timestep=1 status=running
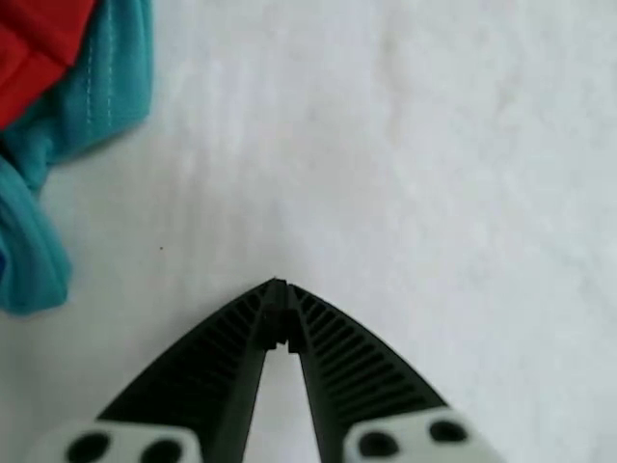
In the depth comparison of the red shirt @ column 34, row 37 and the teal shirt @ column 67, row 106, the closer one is the red shirt.
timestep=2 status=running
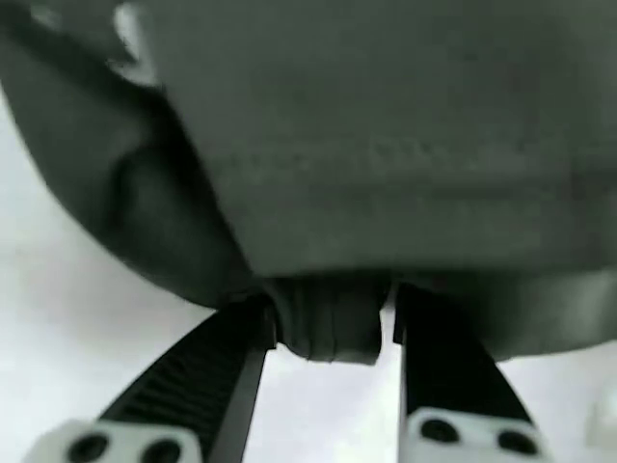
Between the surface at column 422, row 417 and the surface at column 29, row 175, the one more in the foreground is the surface at column 422, row 417.
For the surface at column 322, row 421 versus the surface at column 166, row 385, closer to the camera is the surface at column 166, row 385.
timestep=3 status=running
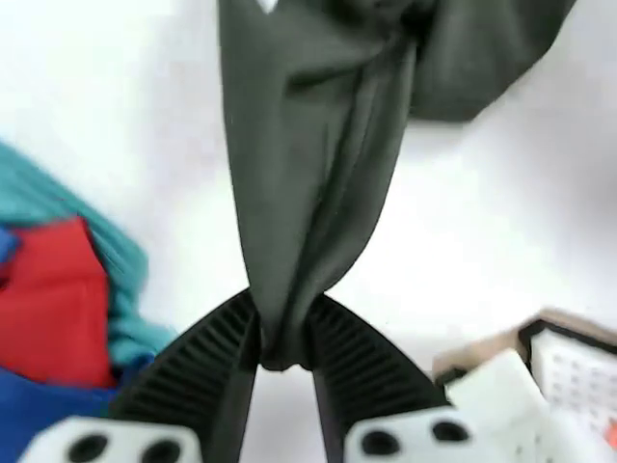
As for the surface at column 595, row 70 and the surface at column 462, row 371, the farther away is the surface at column 462, row 371.
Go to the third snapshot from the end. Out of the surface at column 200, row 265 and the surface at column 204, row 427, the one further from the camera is the surface at column 200, row 265.
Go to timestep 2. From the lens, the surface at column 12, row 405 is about 14.1 cm away.
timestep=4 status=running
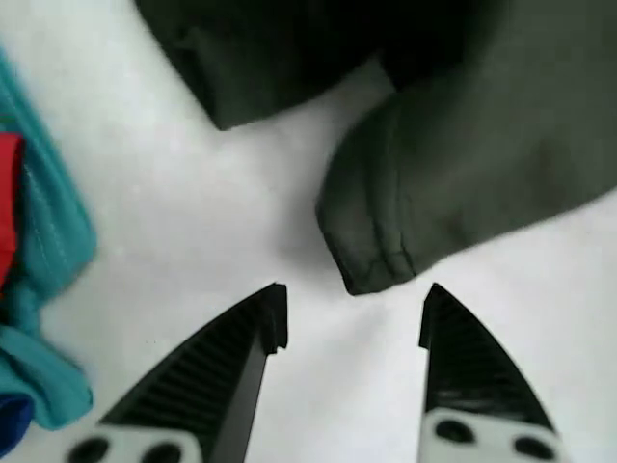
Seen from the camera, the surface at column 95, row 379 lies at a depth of 16.5 cm.
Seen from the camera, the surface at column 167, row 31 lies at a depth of 13.0 cm.
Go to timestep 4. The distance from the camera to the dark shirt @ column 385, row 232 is 11.6 cm.
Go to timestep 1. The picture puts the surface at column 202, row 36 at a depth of 12.6 cm.
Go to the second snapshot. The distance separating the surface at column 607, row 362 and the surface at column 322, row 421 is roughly 9.2 cm.
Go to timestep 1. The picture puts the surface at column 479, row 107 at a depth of 12.1 cm.
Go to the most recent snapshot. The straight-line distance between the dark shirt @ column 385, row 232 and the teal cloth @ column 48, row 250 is 10.8 cm.
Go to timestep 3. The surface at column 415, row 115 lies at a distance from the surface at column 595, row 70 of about 8.2 cm.
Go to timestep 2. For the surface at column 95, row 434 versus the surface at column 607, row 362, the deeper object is the surface at column 607, row 362.
